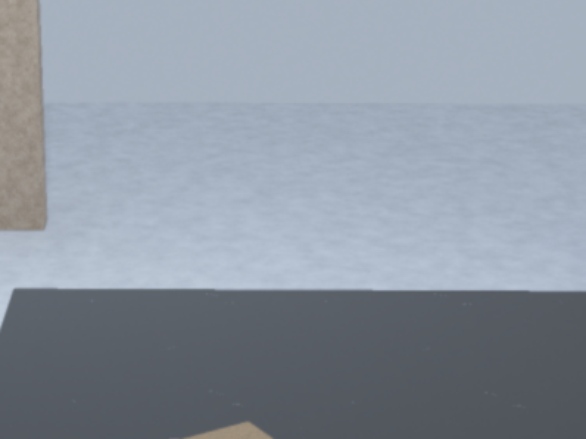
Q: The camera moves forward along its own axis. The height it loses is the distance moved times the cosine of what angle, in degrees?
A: 72
